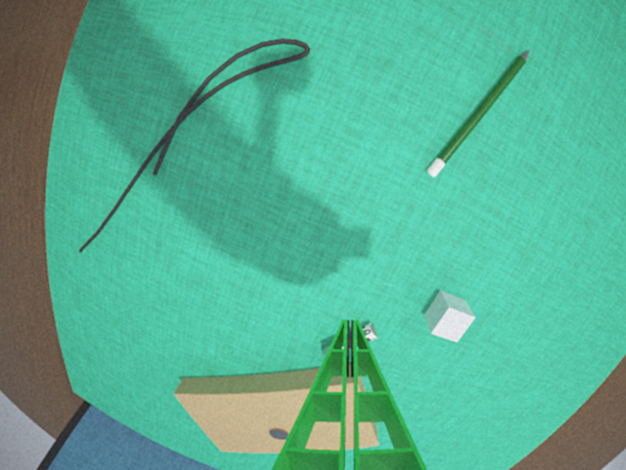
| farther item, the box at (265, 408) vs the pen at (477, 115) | The box. |
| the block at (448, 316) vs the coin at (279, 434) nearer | The block. |
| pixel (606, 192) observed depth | 18.8cm. |
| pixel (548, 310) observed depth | 23.5cm. |
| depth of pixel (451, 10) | 16.3cm. |
